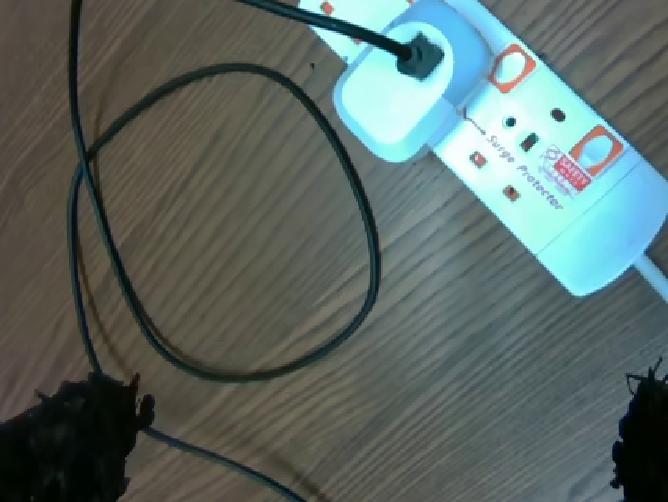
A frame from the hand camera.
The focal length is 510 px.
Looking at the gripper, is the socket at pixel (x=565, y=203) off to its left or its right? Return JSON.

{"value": "right"}

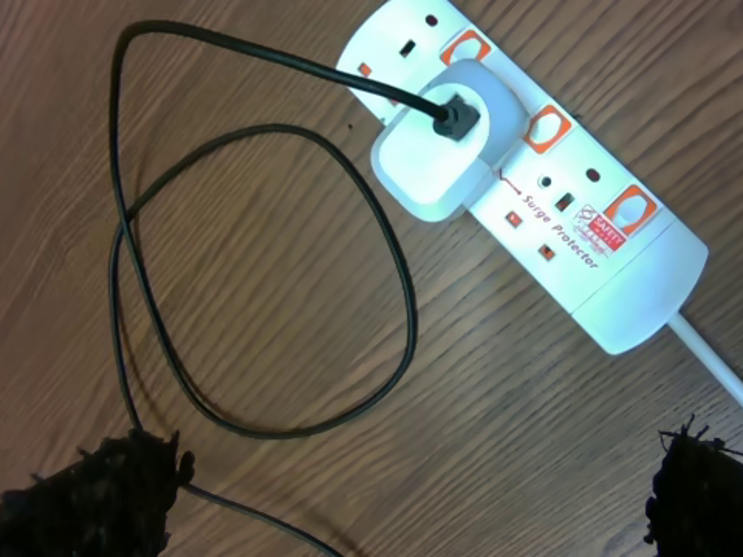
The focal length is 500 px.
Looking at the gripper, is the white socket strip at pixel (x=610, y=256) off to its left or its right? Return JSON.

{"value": "right"}

